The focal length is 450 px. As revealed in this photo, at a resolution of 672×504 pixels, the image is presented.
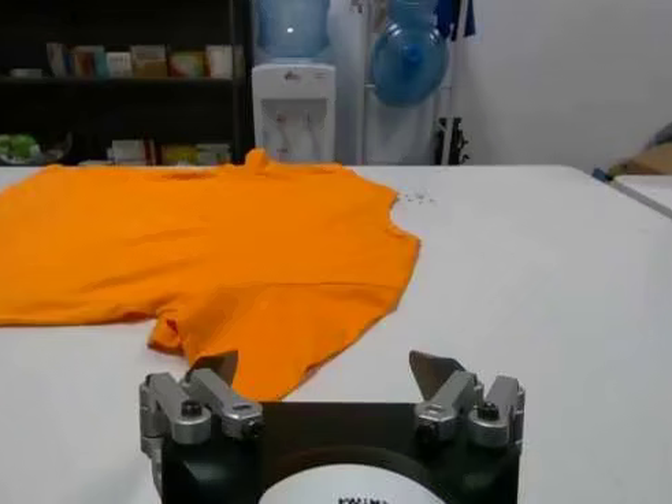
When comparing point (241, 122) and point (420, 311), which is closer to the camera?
point (420, 311)

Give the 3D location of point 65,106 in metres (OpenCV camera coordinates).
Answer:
(-1.225, -0.658, 1.927)

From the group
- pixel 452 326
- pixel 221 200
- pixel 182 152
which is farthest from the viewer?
pixel 182 152

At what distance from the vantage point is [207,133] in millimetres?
2004

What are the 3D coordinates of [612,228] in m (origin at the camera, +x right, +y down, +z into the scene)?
(0.312, -0.027, 0.530)

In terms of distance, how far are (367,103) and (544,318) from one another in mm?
1773

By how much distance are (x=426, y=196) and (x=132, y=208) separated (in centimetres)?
38.7

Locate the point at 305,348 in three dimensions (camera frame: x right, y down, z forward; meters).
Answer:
(-0.022, 0.067, 0.312)

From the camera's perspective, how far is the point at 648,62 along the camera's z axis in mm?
1943

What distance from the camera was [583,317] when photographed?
366 mm

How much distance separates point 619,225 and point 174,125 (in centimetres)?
187.4

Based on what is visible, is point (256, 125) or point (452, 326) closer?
point (452, 326)

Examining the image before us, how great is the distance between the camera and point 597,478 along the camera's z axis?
23.3cm

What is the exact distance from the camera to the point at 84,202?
566 millimetres

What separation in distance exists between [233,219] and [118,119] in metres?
1.77

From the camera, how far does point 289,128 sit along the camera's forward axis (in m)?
1.67

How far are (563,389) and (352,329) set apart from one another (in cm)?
14.1

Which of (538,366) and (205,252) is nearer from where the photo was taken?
(538,366)

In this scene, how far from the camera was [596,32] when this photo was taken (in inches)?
74.39

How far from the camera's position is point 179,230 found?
0.49 m

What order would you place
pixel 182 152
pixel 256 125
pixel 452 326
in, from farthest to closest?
pixel 182 152
pixel 256 125
pixel 452 326

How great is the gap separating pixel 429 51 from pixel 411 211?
1113 mm

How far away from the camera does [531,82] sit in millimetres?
1967
